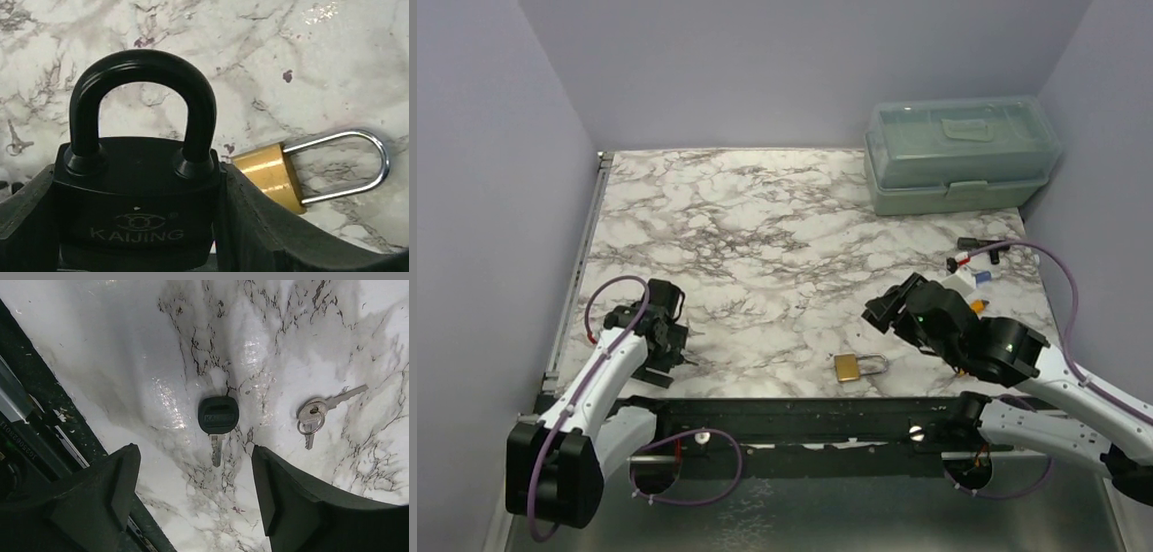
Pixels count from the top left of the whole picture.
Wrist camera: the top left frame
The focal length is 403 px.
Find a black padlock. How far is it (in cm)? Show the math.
Location: (139, 182)
Opposite edges: (54, 169), (218, 157)
Span in the image = √((218 - 54)² + (169 - 157)²) = 164 px
Real span ≈ 5.2 cm
Distance from the camera = focal length · real span / span in the image = 403 · 5.2 / 164 = 12.8 cm
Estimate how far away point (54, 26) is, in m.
0.463
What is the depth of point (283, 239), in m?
0.080
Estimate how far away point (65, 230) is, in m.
0.129
